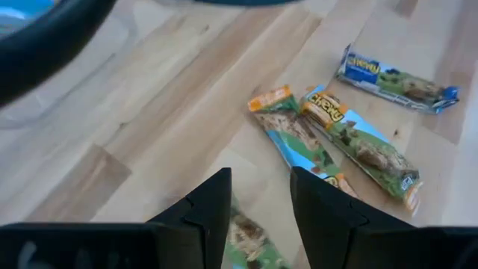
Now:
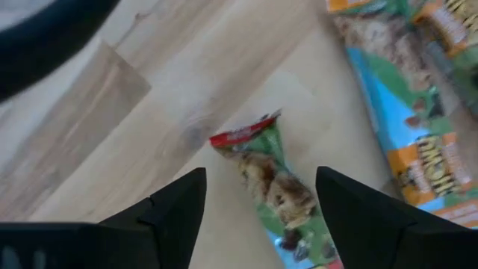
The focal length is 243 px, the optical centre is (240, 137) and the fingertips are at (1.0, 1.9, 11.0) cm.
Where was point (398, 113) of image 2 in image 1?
[306, 165]
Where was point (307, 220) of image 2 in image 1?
[262, 250]
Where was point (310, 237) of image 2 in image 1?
[267, 265]
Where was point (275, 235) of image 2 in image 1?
[240, 267]
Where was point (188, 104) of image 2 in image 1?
[161, 183]
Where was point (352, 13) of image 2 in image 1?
[264, 111]
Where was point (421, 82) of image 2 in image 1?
[314, 145]
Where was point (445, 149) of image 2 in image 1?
[340, 183]
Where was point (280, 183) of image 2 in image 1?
[237, 222]
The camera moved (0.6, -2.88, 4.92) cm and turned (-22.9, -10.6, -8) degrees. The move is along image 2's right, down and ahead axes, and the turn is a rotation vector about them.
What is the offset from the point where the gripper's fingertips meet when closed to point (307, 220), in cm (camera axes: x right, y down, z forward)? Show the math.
Match in image 1: (262, 250)
Lens distortion: small
Corrected for the turn = (262, 250) rotated by (22.9, 10.6, 8) degrees = (296, 152)
Disparity in y = 152 - 220 = -68 px
Pixels from centre = 152 - 137 = 15 px
Depth = (focal length · move down - pixels from centre · move ahead) / disparity = (243 · (-2.88) - 15 · 4.92) / (-68) = (-699.84 - 73.8) / (-68) = -773.64 / (-68) = 11.4 cm
Right of the camera = (x - centre x) · depth / focal length = (307 - 240) · 11.4 / 243 = 3.1 cm
Down from the camera = (y - centre y) · depth / focal length = (220 - 137) · 11.4 / 243 = 3.9 cm
From the fingertips = (right, down, depth) - fingertips = (3.1, 3.9, 11.4) - (1.0, 1.9, 11.0) = (2.1, 2.0, 0.4) cm
Between the fingers? no
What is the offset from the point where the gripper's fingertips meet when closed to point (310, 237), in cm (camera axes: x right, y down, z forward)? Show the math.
Match in image 1: (267, 265)
Lens distortion: small
Corrected for the turn = (267, 265) rotated by (22.9, 10.6, 8) degrees = (298, 165)
Disparity in y = 165 - 237 = -72 px
Pixels from centre = 165 - 137 = 28 px
Depth = (focal length · move down - pixels from centre · move ahead) / disparity = (243 · (-2.88) - 28 · 4.92) / (-72) = (-699.84 - 137.76) / (-72) = -837.6 / (-72) = 11.6 cm
Right of the camera = (x - centre x) · depth / focal length = (310 - 240) · 11.6 / 243 = 3.3 cm
Down from the camera = (y - centre y) · depth / focal length = (237 - 137) · 11.6 / 243 = 4.8 cm
From the fingertips = (right, down, depth) - fingertips = (3.3, 4.8, 11.6) - (1.0, 1.9, 11.0) = (2.3, 2.9, 0.6) cm
Between the fingers? no
